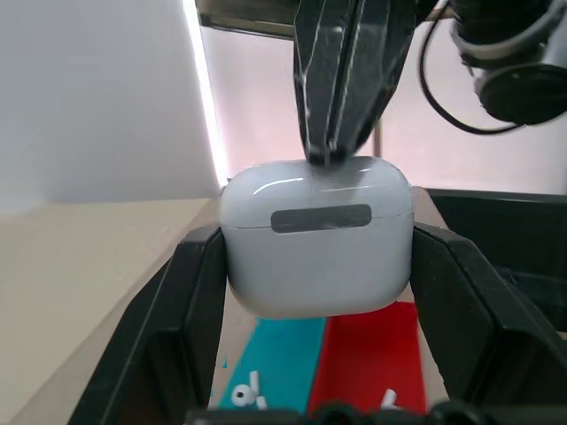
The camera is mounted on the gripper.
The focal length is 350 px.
Operator: Tell me the width of the white case at (317, 239) in the real world. Report lengths in cm.
Robot: 4.8 centimetres
Operator: the depth at the white case at (317, 239), in cm?
Robot: 8.8 centimetres
